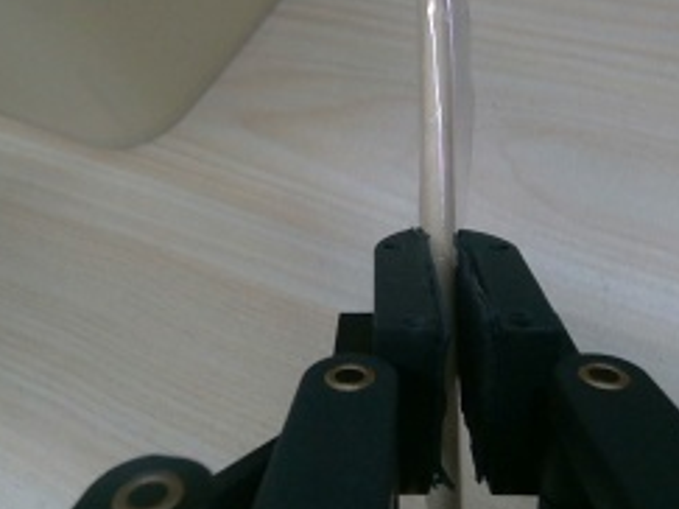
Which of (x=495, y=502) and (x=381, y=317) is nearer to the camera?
(x=381, y=317)

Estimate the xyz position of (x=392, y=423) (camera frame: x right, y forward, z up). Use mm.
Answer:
(6, 65, -18)

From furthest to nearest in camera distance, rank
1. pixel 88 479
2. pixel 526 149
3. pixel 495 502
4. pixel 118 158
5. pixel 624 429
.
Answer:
pixel 118 158 → pixel 526 149 → pixel 88 479 → pixel 495 502 → pixel 624 429

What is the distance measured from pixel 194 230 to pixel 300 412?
0.133 m

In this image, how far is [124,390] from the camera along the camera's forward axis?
0.564 feet

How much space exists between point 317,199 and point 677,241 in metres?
0.105

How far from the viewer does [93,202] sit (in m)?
0.204

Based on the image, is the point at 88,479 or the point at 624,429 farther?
the point at 88,479

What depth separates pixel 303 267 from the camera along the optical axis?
0.179 m

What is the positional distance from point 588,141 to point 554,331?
4.95 inches

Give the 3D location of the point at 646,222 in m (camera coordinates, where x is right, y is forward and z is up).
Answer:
(0.087, 0.166, 0.009)

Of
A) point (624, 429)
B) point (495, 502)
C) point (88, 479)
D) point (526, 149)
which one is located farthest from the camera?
point (526, 149)

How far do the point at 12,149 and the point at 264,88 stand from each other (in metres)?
0.091

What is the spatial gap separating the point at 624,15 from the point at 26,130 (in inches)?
8.49

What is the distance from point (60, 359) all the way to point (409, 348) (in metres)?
0.136

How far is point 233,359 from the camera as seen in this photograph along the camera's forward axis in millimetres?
170

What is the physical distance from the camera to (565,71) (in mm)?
195

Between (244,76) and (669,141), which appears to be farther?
(244,76)

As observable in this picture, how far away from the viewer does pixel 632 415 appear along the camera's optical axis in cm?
6.3

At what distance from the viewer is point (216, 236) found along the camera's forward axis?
0.189m

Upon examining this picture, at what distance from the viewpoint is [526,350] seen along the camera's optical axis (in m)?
0.075

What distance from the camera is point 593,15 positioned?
20.4 cm

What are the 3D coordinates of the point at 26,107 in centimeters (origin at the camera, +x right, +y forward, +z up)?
(-10.5, 21.2, 5.0)
